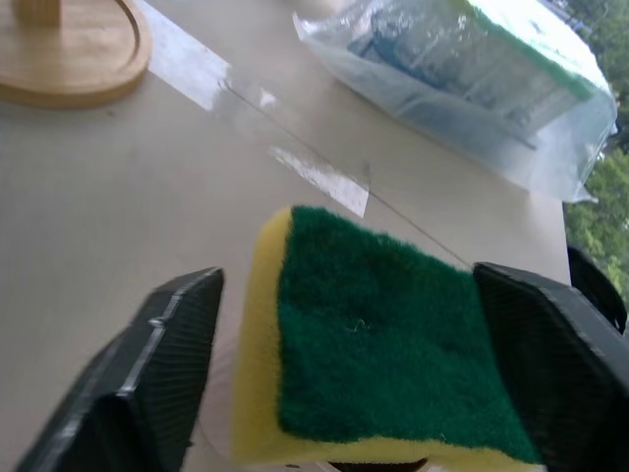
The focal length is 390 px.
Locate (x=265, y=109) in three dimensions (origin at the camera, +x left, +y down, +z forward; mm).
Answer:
(34, -98, 302)

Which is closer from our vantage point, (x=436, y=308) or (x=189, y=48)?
(x=436, y=308)

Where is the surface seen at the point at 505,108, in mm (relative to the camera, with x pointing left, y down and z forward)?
(-195, -127, 384)

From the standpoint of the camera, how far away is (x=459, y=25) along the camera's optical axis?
12.26 inches

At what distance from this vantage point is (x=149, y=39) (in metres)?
0.266

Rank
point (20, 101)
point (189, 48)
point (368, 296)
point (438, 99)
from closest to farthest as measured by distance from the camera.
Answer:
point (368, 296), point (20, 101), point (189, 48), point (438, 99)

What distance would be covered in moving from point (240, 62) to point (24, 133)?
0.169m

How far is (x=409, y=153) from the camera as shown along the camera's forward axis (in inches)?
14.64

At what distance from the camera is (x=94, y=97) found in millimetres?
226

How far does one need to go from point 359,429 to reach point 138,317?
62mm

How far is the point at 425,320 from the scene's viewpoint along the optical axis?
11.3cm

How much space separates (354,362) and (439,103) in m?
0.333

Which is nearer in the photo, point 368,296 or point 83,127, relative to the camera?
point 368,296

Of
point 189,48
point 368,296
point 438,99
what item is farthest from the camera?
point 438,99

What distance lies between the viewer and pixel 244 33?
1.088ft

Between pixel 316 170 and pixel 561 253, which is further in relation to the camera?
pixel 561 253

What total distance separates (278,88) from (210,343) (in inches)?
10.86

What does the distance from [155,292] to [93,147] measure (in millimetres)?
177

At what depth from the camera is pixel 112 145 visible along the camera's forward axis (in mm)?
223

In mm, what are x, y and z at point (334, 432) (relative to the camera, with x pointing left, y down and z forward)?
(-6, 49, 96)

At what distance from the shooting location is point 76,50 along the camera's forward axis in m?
0.230

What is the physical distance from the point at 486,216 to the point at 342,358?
34.0 cm

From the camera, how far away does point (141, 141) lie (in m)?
0.234
